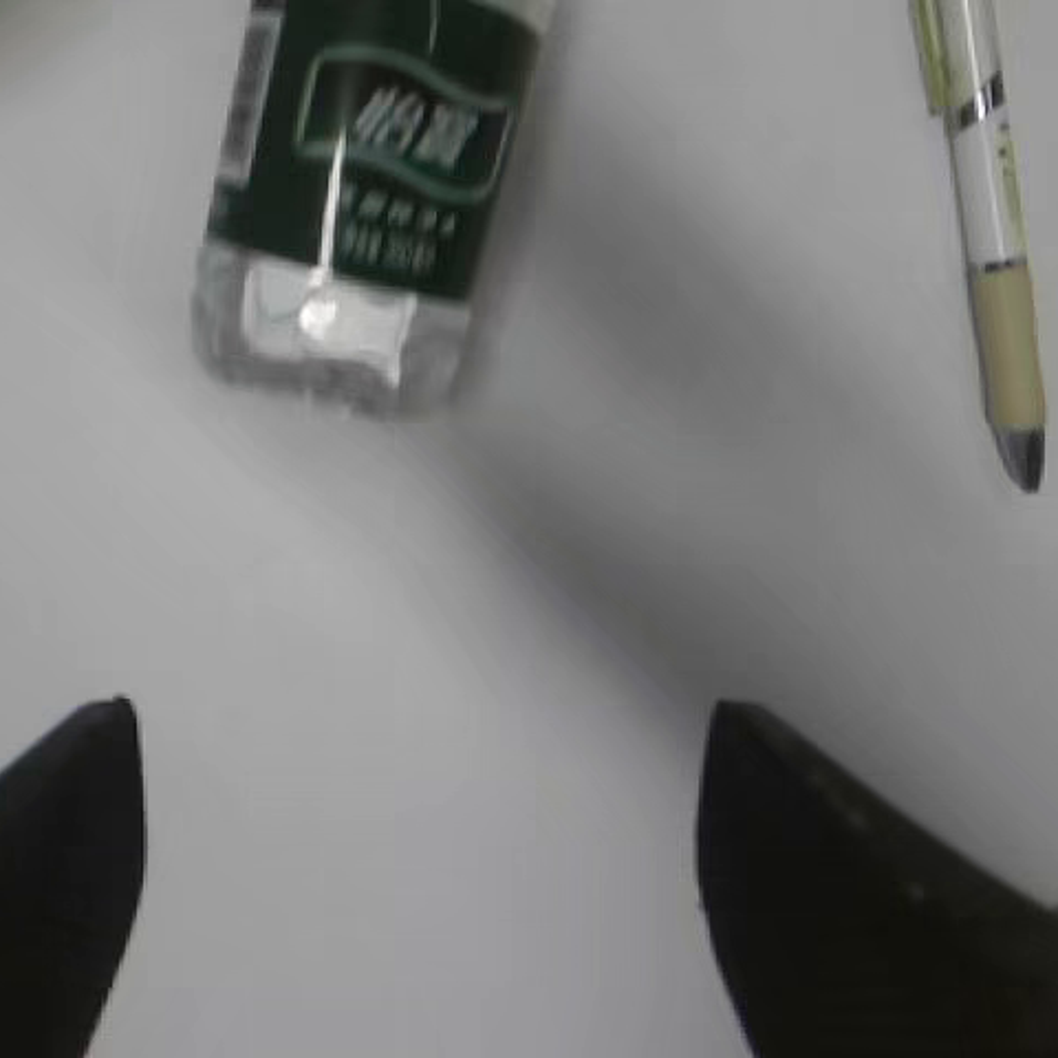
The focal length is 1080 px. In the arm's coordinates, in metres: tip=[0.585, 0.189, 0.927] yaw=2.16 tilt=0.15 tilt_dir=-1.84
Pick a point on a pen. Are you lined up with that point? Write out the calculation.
Pen: pixel (959, 45)
Where the gripper would land: (468, 476)
Offset right in the picture: about 0.102 m
Offset up in the picture: about 0.098 m
Picture right, in the arm's axes = (cos(yaw), sin(yaw)) = (cos(2.16), sin(2.16)) = (-0.556, 0.831)
Picture up, in the arm's axes = (-sin(yaw), cos(yaw)) = (-0.831, -0.556)
Move = offset right * picture right + offset up * picture up = 0.102 * (-0.556, 0.831) + 0.098 * (-0.831, -0.556) = (-0.138, 0.030) m
Target = tip + move = (0.585, 0.189) + (-0.138, 0.030) = (0.447, 0.219) m
Distance to move = sqrt((-0.138)^2 + 0.030^2) = 0.141 m
Lined up (within 0.02 m)? 0.141 >= 0.02, so no
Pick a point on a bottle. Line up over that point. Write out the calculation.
Bottle: pixel (378, 109)
Where the gripper would land: (468, 476)
Offset right in the picture: about -0.017 m
Offset up in the picture: about 0.081 m
Picture right, in the arm's axes = (cos(yaw), sin(yaw)) = (cos(2.16), sin(2.16)) = (-0.556, 0.831)
Picture up, in the arm's axes = (-sin(yaw), cos(yaw)) = (-0.831, -0.556)
Move = offset right * picture right + offset up * picture up = -0.017 * (-0.556, 0.831) + 0.081 * (-0.831, -0.556) = (-0.058, -0.059) m
Target = tip + move = (0.585, 0.189) + (-0.058, -0.059) = (0.527, 0.130) m
Distance to move = sqrt((-0.058)^2 + (-0.059)^2) = 0.083 m
Lined up to begin with (within 0.02 m)? 0.083 >= 0.02, so no
